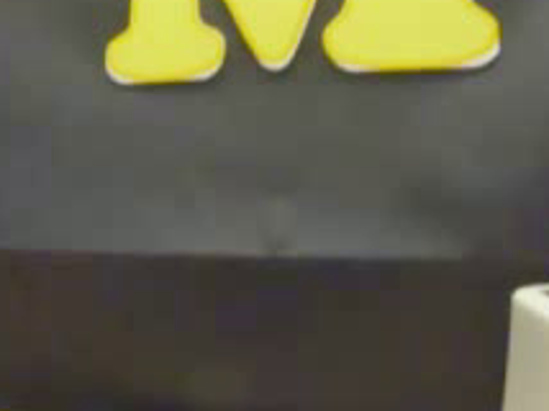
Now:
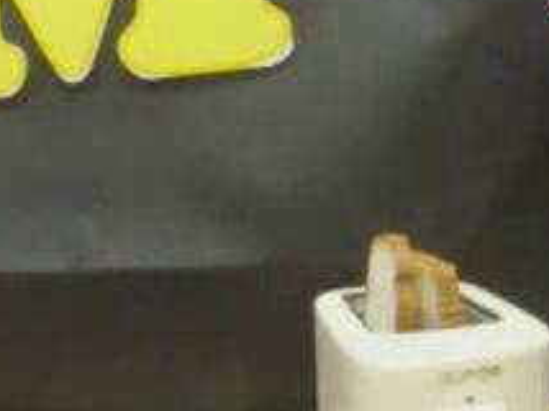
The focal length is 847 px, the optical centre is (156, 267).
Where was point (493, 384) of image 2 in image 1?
out of view
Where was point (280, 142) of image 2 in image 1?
[480, 141]
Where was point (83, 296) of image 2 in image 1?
[272, 282]
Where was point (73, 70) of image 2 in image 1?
[274, 57]
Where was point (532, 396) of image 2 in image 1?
out of view
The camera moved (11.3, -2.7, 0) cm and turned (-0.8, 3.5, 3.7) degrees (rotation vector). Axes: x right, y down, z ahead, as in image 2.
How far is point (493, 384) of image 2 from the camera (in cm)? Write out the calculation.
Match in image 1: out of view, so can't triangulate
Estimated depth: about 39.8 cm
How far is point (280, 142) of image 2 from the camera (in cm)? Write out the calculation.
Match in image 1: (480, 141)
Lens distortion: too large to triangulate
Estimated depth: about 62.2 cm
